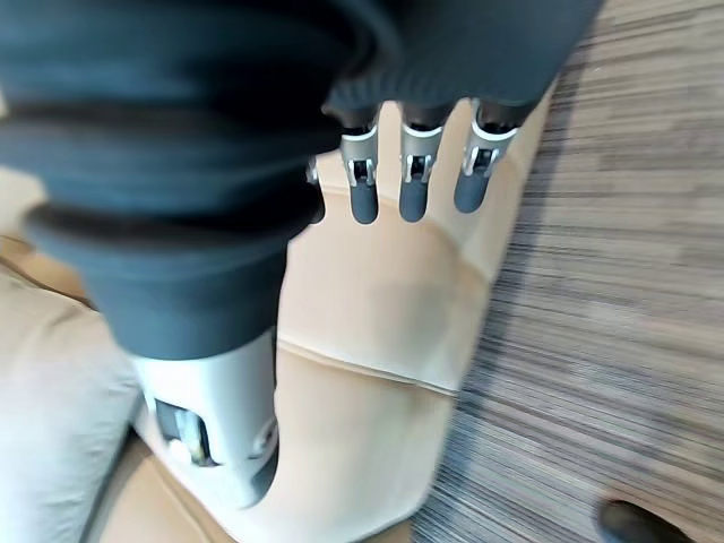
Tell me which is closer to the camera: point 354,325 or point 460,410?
point 354,325

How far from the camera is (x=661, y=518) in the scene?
0.45 m

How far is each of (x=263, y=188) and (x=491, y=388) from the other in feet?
2.10

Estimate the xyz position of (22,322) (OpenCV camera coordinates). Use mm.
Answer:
(-407, 46, 448)

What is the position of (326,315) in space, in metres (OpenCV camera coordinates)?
(-0.018, 0.028, 0.357)

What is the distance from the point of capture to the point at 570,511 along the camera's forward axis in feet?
1.65

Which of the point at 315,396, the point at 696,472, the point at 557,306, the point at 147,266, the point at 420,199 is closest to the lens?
the point at 147,266

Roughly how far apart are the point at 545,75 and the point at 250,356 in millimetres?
78

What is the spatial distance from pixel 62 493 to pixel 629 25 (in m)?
1.15

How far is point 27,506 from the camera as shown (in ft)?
1.30

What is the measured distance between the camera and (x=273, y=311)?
0.217 ft

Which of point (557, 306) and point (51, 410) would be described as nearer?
point (51, 410)

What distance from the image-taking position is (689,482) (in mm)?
443

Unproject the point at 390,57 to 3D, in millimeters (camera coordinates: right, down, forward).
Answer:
(8, -40, 62)

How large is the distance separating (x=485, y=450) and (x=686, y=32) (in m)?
0.79

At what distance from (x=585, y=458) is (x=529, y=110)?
23.12 inches

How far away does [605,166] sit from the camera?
0.61 metres

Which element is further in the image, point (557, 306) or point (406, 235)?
point (557, 306)

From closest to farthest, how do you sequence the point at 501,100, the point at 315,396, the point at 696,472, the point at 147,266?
the point at 147,266 → the point at 501,100 → the point at 315,396 → the point at 696,472

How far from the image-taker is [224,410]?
6.8 cm

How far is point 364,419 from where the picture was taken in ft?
1.13

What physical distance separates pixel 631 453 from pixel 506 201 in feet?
1.28

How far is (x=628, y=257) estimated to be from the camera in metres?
0.55
